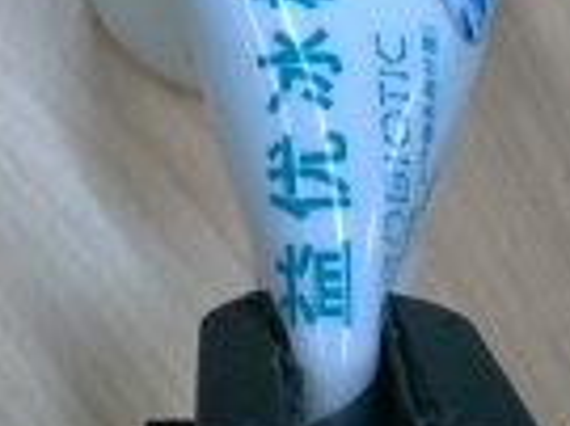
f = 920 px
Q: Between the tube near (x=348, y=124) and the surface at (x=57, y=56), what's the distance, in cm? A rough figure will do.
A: approx 14 cm
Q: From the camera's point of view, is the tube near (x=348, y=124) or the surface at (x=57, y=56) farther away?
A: The surface at (x=57, y=56) is farther.
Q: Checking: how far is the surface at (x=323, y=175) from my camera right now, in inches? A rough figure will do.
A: I'd say 3 in.
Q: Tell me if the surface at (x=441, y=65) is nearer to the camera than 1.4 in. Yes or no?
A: No
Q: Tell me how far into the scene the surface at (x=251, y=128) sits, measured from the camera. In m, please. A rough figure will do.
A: About 0.09 m.
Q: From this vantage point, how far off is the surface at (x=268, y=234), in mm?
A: Close to 91 mm.
